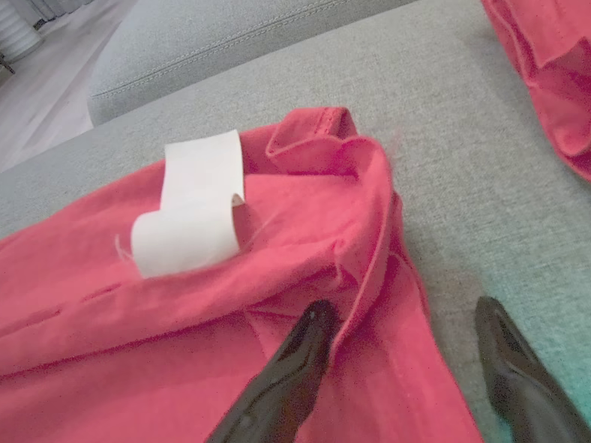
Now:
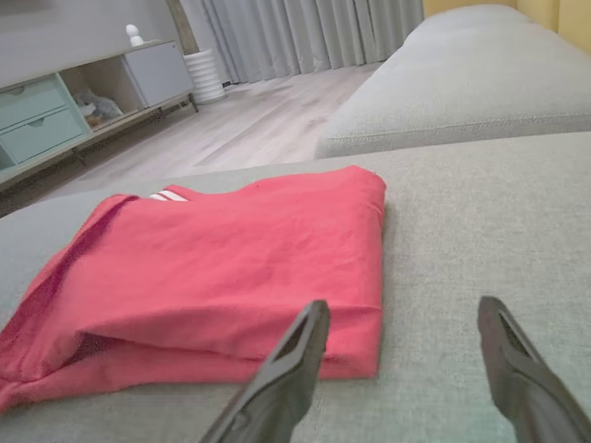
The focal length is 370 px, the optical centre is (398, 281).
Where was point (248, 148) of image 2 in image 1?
[80, 104]
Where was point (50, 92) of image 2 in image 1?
out of view
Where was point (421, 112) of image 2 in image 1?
[202, 22]
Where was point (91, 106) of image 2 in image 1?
out of view
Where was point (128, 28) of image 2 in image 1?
out of view
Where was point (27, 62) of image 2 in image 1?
out of view
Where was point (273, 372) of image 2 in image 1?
on the gripper
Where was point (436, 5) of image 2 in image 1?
out of view
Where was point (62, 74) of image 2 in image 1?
out of view
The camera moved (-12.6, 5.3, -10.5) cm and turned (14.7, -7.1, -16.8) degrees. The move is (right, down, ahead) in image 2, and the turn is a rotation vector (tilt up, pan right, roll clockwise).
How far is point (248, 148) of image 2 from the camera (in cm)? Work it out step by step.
Match in image 1: (80, 104)
Lens distortion: too large to triangulate
Depth by eye ≈ 182.3 cm
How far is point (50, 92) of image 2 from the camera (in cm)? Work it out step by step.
Match in image 1: out of view, so can't triangulate
Depth by eye ≈ 173.2 cm
